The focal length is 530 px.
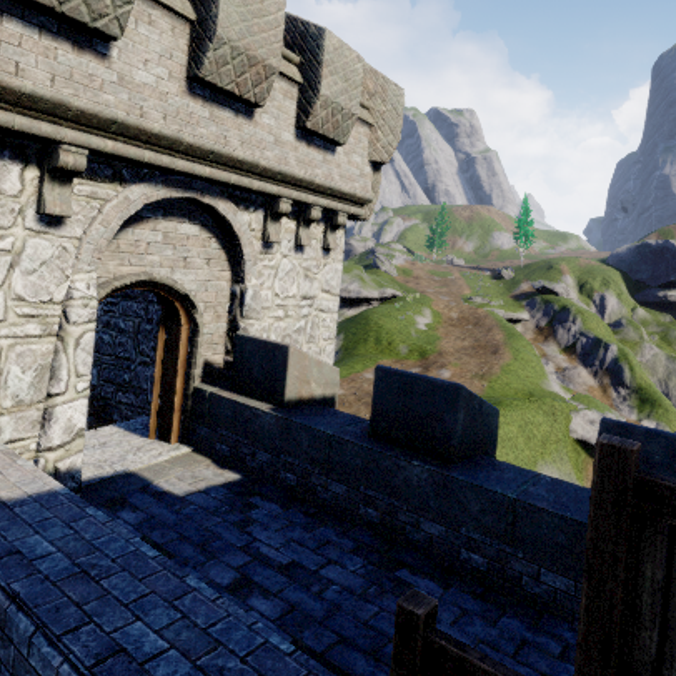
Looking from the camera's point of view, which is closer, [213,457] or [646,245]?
[213,457]

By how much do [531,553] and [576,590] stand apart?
0.52 metres

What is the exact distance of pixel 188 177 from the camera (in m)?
8.26

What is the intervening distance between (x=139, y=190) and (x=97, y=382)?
836 cm

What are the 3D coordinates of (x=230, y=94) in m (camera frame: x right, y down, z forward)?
(-1.61, -3.70, 7.90)

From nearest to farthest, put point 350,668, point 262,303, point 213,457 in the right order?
point 350,668 → point 213,457 → point 262,303

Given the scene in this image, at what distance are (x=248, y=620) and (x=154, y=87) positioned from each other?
251 inches

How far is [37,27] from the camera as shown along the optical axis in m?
5.83

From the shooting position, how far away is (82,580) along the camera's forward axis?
4.26 metres

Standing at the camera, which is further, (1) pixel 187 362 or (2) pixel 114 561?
(1) pixel 187 362

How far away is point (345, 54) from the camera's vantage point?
960 cm

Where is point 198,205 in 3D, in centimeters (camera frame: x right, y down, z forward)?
(-228, -225, 905)

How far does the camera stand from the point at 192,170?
7.96 m

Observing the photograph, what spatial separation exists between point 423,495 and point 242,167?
576cm

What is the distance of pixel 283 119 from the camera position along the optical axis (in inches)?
365

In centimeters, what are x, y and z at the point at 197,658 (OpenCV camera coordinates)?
(-78, 182, 353)

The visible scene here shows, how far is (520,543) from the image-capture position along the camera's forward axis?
5779 mm

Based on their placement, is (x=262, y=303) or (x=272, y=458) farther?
(x=262, y=303)

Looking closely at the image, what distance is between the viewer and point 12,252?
6646mm

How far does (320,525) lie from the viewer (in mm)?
7347

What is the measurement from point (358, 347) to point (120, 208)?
41.4 metres

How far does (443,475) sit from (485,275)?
70732mm

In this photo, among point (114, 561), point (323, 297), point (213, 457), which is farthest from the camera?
point (323, 297)
